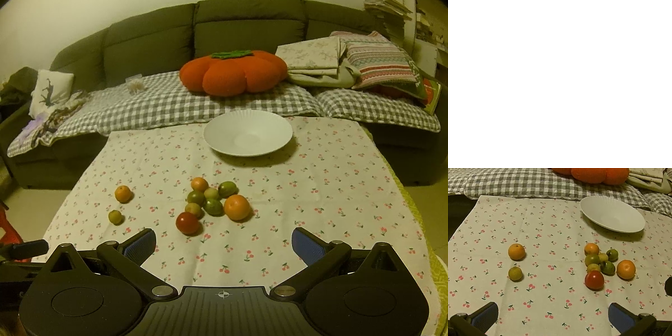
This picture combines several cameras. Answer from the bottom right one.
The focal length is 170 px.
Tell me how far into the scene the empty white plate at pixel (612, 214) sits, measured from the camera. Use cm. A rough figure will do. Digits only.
52
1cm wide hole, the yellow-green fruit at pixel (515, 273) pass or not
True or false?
False
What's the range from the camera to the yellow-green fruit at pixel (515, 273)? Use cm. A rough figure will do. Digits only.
31
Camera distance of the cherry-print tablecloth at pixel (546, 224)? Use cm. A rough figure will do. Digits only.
46
